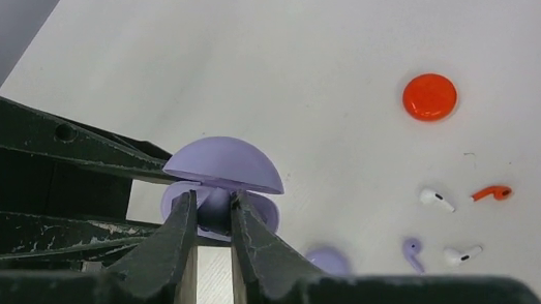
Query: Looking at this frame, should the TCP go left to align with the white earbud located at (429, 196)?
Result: Nope.
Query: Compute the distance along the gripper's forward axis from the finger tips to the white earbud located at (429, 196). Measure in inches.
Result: 5.1 inches.
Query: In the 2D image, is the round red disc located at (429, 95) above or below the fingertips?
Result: Above.
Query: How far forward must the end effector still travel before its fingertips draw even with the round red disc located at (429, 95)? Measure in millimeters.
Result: 215 millimeters.
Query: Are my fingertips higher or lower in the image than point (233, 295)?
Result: Higher.
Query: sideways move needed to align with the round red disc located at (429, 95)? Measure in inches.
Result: Right: 8.3 inches.
